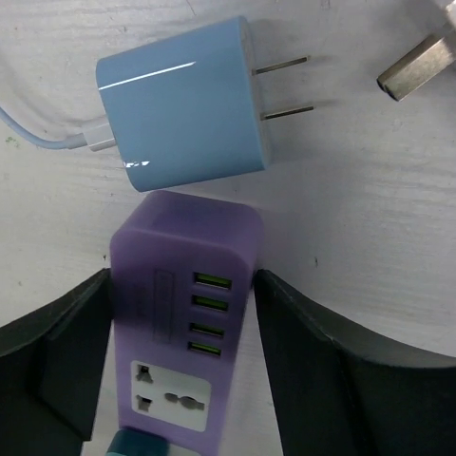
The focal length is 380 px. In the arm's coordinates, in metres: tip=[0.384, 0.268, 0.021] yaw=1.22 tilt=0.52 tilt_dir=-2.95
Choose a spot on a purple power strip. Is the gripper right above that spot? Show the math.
Purple power strip: pixel (179, 237)
Where the gripper would land: (184, 278)
Error right in the image ≈ 0.004 m
Error up in the image ≈ 0.029 m
Image right, in the arm's axes = (cos(yaw), sin(yaw)) = (cos(1.22), sin(1.22)) = (0.344, 0.939)
Image up, in the arm's axes = (-sin(yaw), cos(yaw)) = (-0.939, 0.344)
Move = error right × image right + error up × image up = 0.004 × (0.344, 0.939) + 0.029 × (-0.939, 0.344) = (-0.026, 0.014) m
New position = tip + move = (0.384, 0.268) + (-0.026, 0.014) = (0.358, 0.282) m
Length of the move = √((-0.026)² + 0.014²) = 0.030 m
Lined up (within 0.02 m)? 0.030 ≥ 0.02, so no
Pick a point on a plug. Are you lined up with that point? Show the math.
Plug: pixel (181, 95)
Where the gripper would land: (184, 278)
Error right in the image ≈ 0.006 m
Error up in the image ≈ 0.071 m
Image right, in the arm's axes = (cos(yaw), sin(yaw)) = (cos(1.22), sin(1.22)) = (0.344, 0.939)
Image up, in the arm's axes = (-sin(yaw), cos(yaw)) = (-0.939, 0.344)
Move = error right × image right + error up × image up = 0.006 × (0.344, 0.939) + 0.071 × (-0.939, 0.344) = (-0.065, 0.030) m
New position = tip + move = (0.384, 0.268) + (-0.065, 0.030) = (0.319, 0.298) m
Length of the move = √((-0.065)² + 0.030²) = 0.072 m
Lined up (within 0.02 m)? 0.072 ≥ 0.02, so no
